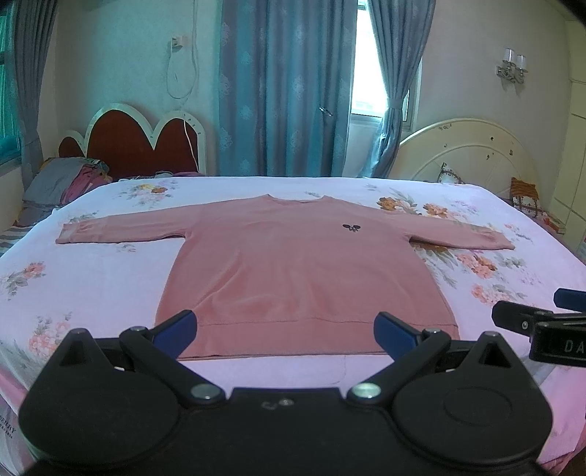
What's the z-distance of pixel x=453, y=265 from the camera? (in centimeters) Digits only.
51.1
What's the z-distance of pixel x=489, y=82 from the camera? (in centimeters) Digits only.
135.9
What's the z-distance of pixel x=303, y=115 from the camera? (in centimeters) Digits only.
156.3
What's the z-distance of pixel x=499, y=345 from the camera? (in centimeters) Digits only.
7.0
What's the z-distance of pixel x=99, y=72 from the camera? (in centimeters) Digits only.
139.4
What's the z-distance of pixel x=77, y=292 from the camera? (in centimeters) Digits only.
37.9
